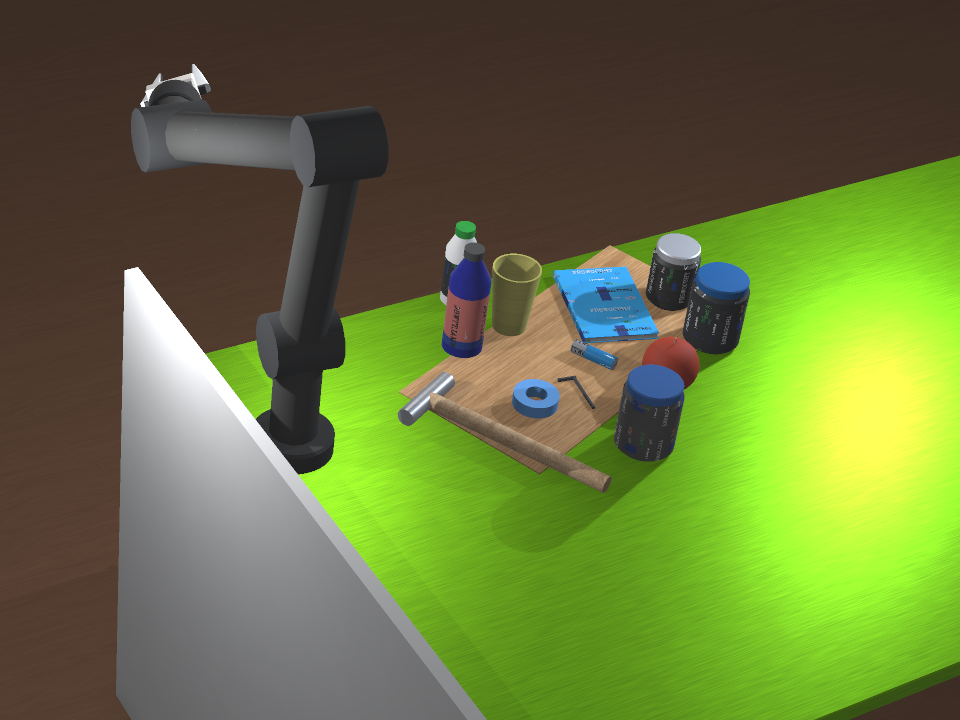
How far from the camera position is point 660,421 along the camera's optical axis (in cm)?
316.1

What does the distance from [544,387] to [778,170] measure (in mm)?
1980

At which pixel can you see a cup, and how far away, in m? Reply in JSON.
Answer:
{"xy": [513, 292], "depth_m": 3.346}

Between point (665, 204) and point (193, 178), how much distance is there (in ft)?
3.34

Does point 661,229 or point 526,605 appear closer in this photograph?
point 526,605

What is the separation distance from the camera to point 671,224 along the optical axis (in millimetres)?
4899

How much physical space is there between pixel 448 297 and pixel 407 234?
146.1cm

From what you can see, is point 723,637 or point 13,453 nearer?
point 723,637

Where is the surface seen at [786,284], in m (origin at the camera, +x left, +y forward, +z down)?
(-0.483, 3.598, -0.119)

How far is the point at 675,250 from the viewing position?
345.4cm

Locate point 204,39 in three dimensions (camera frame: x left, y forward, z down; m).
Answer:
(0.639, 5.296, -0.744)

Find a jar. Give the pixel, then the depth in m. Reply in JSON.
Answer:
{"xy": [673, 271], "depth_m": 3.452}

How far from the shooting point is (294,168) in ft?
9.28

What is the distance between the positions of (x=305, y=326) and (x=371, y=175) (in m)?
0.28

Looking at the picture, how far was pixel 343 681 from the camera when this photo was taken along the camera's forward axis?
9.262 feet

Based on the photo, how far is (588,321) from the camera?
3.44m

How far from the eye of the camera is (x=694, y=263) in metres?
3.46

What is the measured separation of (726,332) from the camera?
11.145ft

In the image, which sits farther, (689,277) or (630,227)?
(630,227)
